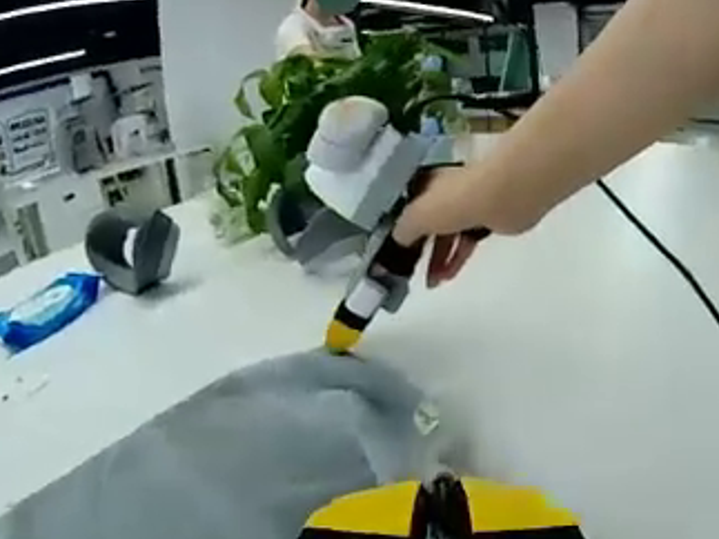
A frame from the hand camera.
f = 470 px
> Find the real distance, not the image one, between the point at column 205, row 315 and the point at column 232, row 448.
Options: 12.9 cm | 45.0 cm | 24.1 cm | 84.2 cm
24.1 cm
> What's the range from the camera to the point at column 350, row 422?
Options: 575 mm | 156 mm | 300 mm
300 mm
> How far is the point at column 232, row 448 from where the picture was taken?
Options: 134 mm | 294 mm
294 mm
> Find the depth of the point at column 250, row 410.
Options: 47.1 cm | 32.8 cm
32.8 cm
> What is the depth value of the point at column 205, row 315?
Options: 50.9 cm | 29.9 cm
50.9 cm
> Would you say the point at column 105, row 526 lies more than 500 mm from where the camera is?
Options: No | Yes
No
